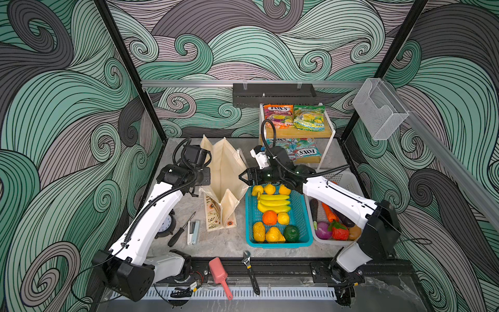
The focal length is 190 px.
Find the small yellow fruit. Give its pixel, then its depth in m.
(283, 218), 0.839 m
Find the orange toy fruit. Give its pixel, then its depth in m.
(269, 217), 0.832 m
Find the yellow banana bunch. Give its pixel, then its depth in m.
(278, 203), 0.905 m
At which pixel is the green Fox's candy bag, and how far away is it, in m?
(307, 117), 0.793 m
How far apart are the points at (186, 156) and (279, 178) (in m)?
0.295
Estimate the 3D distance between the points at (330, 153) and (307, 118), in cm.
48.3
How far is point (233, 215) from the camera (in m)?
0.904
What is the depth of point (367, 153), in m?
1.049
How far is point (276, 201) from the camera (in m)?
0.904
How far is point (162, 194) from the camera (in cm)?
46.1
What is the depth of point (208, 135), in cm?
125.5
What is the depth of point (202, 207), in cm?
93.3
